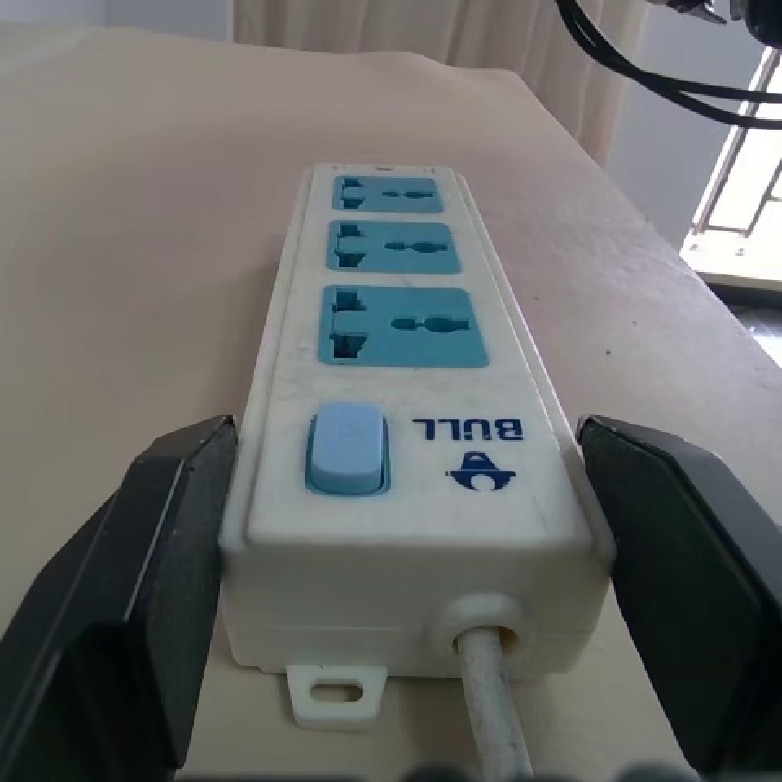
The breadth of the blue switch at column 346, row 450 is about 1.2 cm.
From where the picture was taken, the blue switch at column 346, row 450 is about 9.4 cm away.
